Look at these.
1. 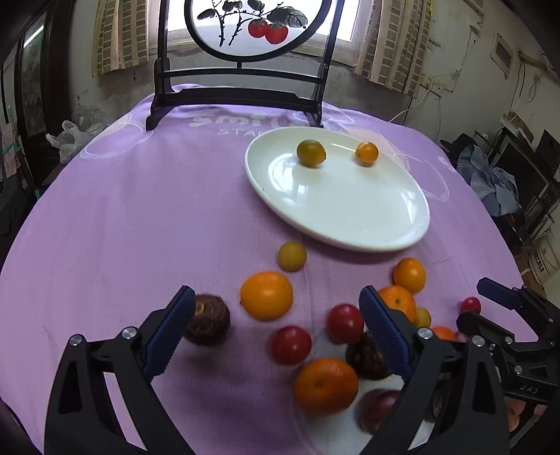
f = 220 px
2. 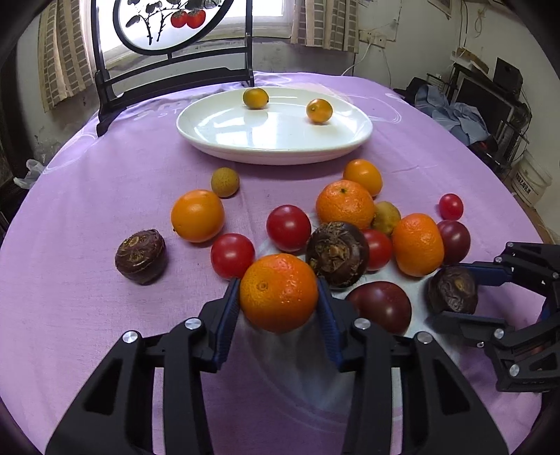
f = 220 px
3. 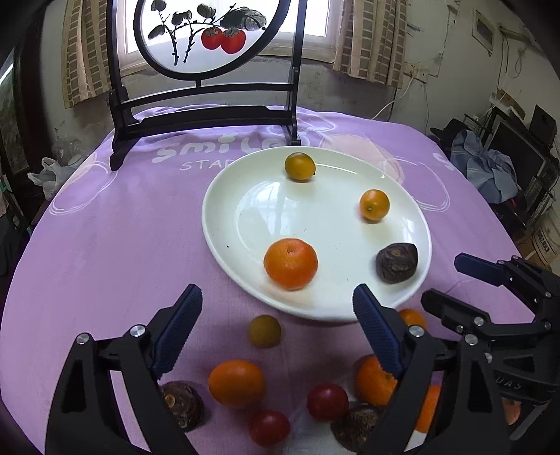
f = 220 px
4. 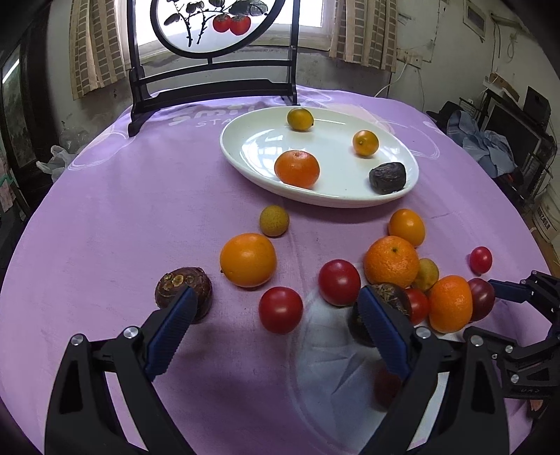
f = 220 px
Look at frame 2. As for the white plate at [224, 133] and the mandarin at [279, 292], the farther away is the white plate.
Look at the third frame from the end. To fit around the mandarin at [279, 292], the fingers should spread four centimetres.
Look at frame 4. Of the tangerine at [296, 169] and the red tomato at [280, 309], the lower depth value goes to the red tomato.
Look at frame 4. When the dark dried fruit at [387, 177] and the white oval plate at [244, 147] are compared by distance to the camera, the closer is the dark dried fruit.
